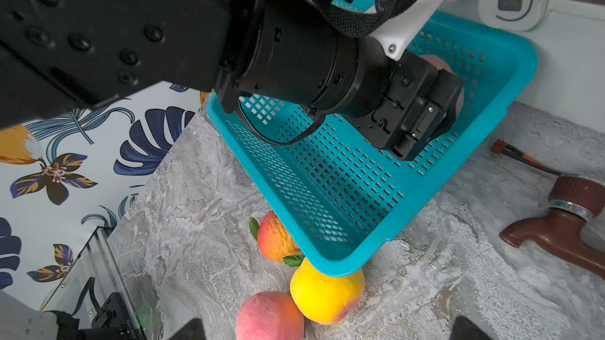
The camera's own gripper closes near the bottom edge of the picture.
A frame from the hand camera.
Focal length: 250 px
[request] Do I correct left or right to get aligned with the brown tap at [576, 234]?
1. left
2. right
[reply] 2.
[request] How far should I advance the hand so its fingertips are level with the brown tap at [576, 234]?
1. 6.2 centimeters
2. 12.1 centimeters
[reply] 2.
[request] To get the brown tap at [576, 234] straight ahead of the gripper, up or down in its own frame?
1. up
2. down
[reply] 2.
